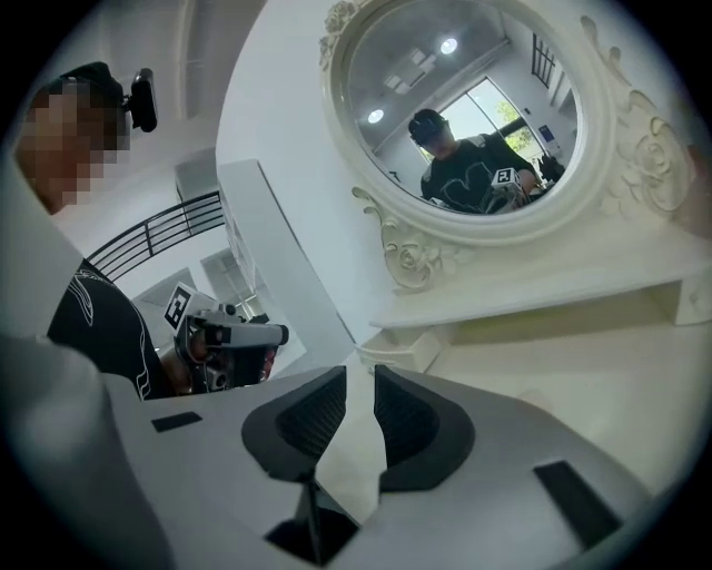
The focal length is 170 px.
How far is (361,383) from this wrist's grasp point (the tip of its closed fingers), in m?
0.294

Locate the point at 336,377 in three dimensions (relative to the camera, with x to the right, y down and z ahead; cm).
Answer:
(-1.2, 5.7, 9.4)

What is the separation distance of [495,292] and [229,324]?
1.251 feet

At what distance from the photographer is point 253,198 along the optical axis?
777mm

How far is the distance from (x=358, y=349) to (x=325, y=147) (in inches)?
23.86

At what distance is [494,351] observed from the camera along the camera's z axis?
225 mm

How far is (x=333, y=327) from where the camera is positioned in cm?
87.9

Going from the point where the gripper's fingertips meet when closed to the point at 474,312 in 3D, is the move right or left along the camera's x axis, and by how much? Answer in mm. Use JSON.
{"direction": "right", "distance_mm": 182}

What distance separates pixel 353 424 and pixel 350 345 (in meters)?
0.679

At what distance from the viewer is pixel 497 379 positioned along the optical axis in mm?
178

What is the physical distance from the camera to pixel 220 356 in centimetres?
18.2

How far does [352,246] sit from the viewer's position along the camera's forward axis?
23.33 inches

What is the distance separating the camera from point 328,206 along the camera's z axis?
1.921 ft

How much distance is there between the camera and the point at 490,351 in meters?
0.231

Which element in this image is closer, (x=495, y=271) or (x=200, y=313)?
(x=200, y=313)

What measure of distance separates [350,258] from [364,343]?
0.346 m

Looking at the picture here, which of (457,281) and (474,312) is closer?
(474,312)

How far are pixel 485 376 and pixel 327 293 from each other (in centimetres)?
79.2

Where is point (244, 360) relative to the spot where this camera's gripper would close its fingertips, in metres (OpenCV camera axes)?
(-0.144, 0.049, 0.085)

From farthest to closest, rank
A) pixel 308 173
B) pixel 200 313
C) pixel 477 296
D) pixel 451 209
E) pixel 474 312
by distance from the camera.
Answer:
1. pixel 308 173
2. pixel 451 209
3. pixel 477 296
4. pixel 474 312
5. pixel 200 313

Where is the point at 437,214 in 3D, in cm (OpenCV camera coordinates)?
(15.6, -13.5, 29.1)

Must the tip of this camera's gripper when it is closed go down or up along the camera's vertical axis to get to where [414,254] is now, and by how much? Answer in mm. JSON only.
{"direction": "up", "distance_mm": 120}

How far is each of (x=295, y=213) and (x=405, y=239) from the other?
0.629m

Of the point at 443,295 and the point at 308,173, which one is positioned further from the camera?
the point at 308,173

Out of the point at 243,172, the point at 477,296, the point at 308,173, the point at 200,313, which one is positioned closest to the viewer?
the point at 200,313

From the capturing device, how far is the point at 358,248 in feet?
1.882

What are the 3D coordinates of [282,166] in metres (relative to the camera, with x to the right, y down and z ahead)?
(-0.360, -0.574, 0.680)
